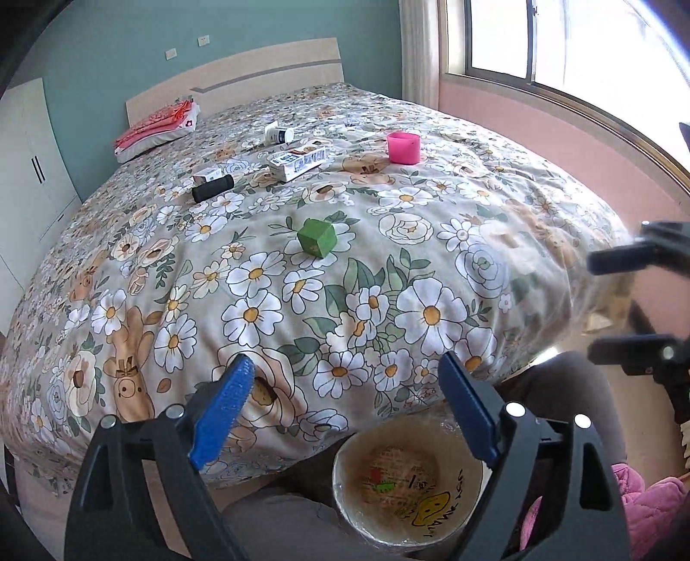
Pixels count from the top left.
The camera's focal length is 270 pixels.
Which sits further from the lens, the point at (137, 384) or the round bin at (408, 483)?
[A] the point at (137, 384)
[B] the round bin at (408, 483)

[B] the round bin at (408, 483)

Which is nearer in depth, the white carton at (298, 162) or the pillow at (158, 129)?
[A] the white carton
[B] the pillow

[A] the white carton

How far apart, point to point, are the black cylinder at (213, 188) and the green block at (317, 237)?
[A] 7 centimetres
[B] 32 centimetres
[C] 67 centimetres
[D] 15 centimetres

[B] 32 centimetres

